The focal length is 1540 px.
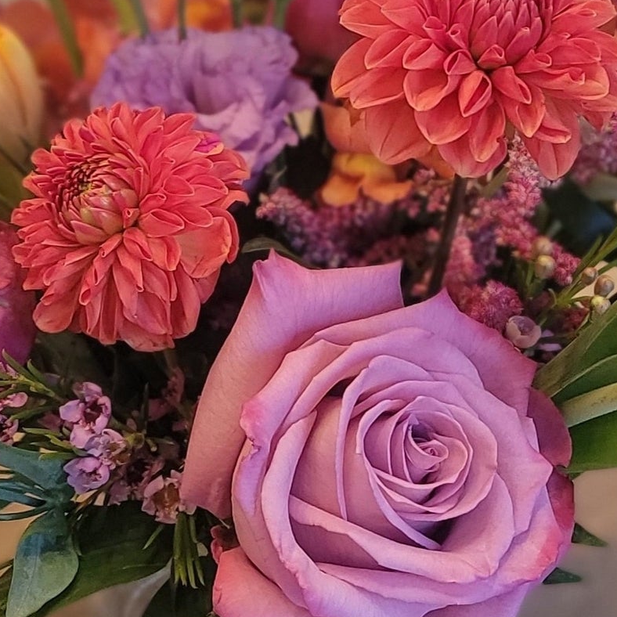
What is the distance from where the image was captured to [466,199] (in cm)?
53

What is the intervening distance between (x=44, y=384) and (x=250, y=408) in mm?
89

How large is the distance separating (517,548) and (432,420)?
44 mm

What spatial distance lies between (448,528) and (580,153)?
0.49 feet

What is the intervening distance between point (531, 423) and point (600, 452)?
0.11 feet

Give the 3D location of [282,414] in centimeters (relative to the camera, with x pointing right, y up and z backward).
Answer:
(-1, -3, -44)

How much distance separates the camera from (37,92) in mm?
574

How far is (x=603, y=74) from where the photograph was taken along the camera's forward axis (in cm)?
43

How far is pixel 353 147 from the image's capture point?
52cm

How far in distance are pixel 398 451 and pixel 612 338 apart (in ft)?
0.26

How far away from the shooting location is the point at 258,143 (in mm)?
510

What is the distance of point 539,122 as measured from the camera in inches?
17.0

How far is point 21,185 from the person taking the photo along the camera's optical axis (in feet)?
1.83

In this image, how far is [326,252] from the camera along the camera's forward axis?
0.53 meters

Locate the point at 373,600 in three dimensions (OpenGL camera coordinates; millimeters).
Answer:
(18, -81, -435)

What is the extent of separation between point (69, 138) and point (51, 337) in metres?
0.09

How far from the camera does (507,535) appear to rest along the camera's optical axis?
0.44 m

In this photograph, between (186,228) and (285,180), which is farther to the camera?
(285,180)

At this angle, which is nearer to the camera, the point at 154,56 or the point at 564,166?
the point at 564,166

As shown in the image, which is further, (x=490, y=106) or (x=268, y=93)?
(x=268, y=93)

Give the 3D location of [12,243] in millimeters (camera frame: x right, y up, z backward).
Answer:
(-97, 22, -505)
